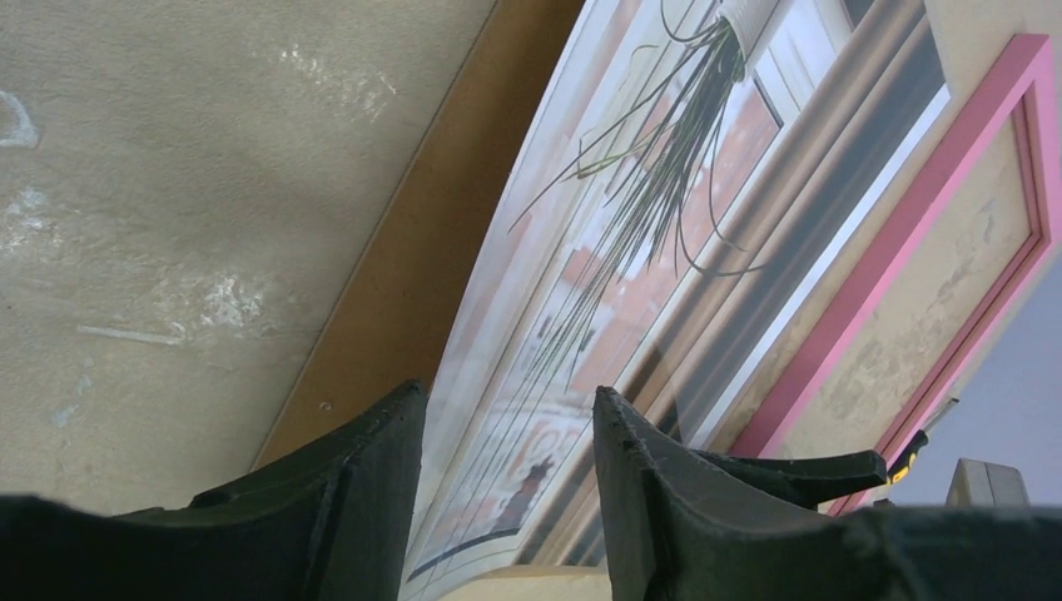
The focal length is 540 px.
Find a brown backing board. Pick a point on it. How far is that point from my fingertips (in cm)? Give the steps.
Where the fingertips would meet: pixel (510, 393), depth ≈ 14.8 cm
Brown backing board: pixel (381, 343), depth ≈ 21.0 cm
Forward = object depth - fingertip depth = 21.0 - 14.8 = 6.2 cm
Right of the fingertips ≈ -5.4 cm
Down from the fingertips ≈ -0.9 cm
Distance = √(forward² + right² + down²) = √(6.2² + (-5.4)² + (-0.9)²) = 8.3 cm
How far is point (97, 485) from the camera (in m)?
0.177
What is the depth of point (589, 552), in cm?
36.5
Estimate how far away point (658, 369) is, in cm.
31.3
